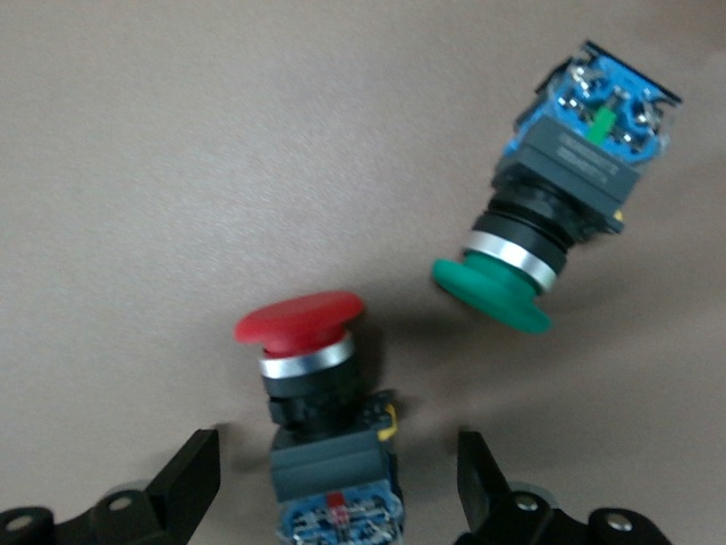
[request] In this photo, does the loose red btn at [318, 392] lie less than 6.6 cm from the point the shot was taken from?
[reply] No.
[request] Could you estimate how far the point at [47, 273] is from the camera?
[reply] 14.9 cm.
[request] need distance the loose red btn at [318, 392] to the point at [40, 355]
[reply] 10.1 cm.
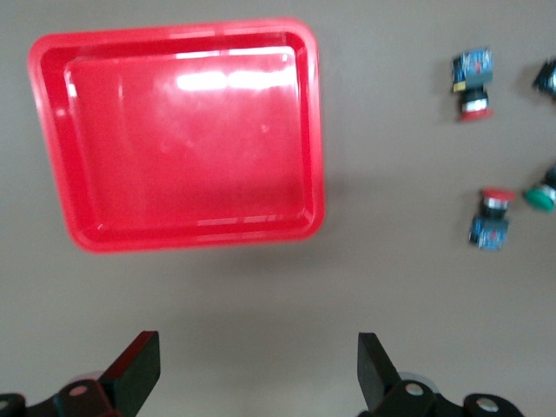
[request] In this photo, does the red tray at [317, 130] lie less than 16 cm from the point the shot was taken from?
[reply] No.
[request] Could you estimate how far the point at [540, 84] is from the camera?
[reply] 41.8 cm.
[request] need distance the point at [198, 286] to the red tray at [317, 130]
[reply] 27.4 cm.
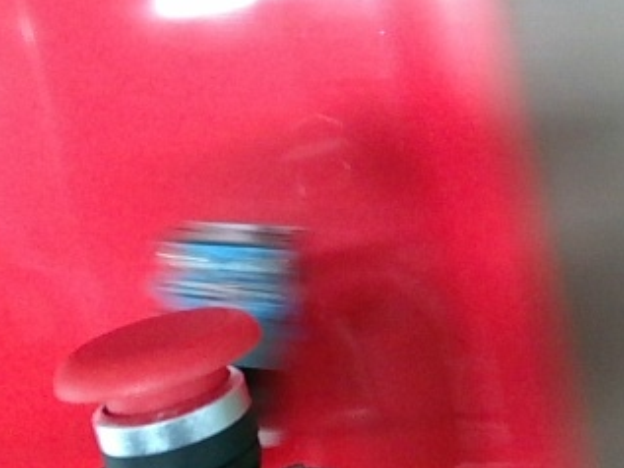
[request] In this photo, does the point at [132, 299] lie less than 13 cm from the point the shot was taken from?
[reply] No.
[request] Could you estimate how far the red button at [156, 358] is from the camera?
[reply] 14.1 cm.
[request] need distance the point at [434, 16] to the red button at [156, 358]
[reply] 12.0 cm.
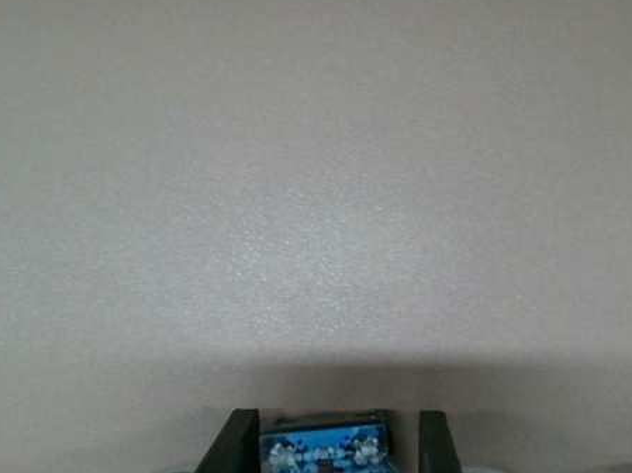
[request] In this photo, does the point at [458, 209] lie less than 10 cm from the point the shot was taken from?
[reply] No.
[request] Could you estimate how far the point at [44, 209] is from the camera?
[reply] 18.6 cm.
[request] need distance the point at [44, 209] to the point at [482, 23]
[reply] 15.9 cm.
